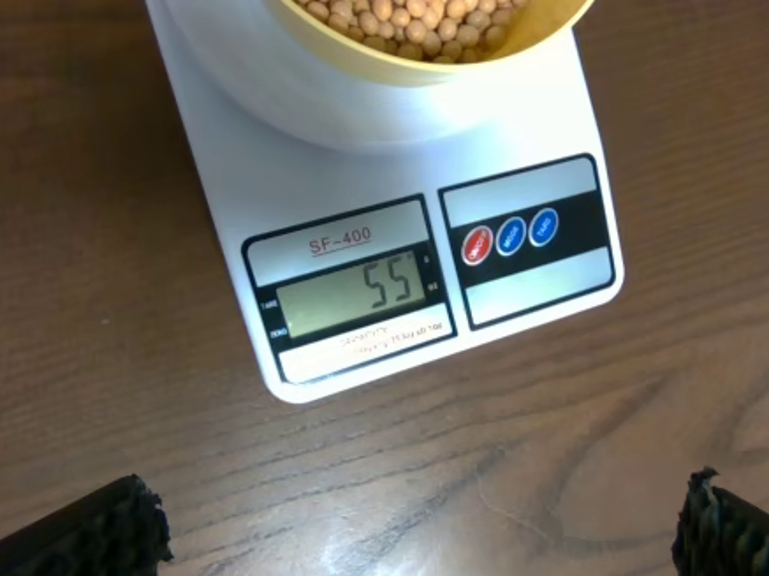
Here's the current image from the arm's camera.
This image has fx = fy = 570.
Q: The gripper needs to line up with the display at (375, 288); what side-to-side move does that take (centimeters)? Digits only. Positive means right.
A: -2
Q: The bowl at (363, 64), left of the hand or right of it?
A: left
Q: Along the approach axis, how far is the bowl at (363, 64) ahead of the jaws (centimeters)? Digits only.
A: 9
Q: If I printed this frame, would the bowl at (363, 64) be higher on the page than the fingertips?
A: yes
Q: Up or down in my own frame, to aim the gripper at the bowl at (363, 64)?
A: up
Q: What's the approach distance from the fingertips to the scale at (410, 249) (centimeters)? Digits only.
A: 13
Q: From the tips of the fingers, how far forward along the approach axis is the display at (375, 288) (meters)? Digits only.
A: 0.12
